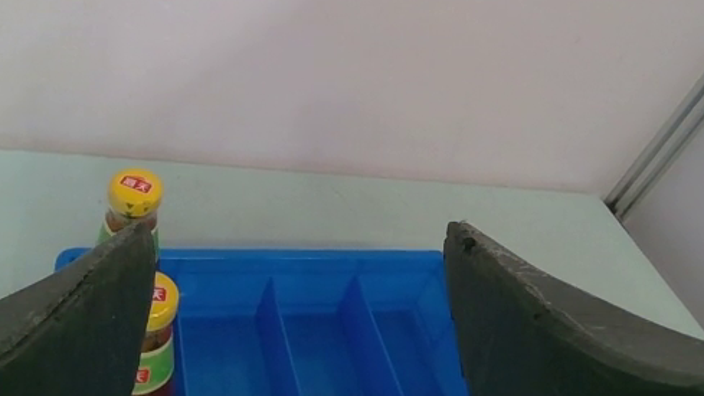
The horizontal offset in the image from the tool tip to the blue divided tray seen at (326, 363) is 0.8 inches right.
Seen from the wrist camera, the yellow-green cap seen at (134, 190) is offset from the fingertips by 4.0 inches left.
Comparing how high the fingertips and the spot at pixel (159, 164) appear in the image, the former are lower.
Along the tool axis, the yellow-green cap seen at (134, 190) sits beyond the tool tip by 5.8 inches.
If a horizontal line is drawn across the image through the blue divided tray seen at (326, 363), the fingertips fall above it.
